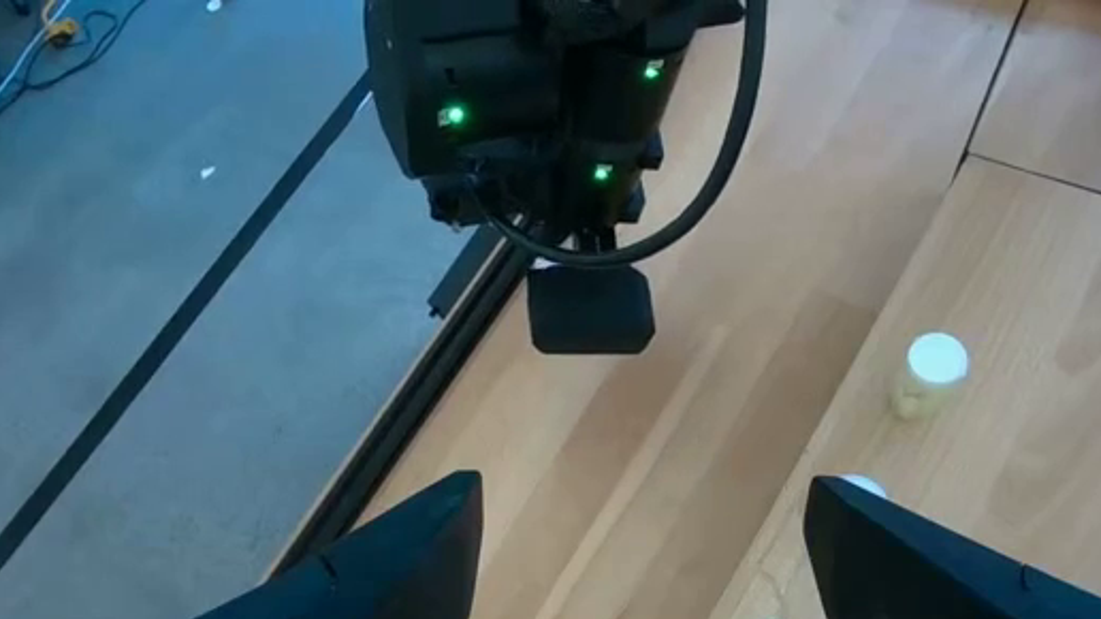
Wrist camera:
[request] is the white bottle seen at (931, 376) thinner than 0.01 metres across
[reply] no
